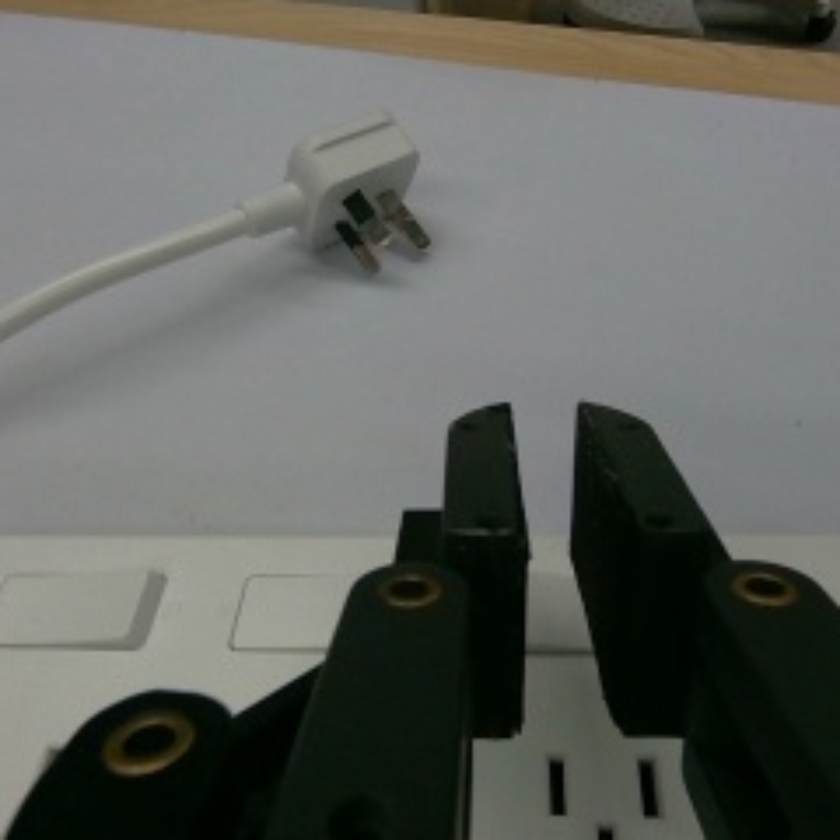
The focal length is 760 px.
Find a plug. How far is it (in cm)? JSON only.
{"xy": [351, 166], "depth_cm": 21.1}
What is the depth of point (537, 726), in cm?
11.3
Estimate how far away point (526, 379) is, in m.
0.196
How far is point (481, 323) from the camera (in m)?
0.211
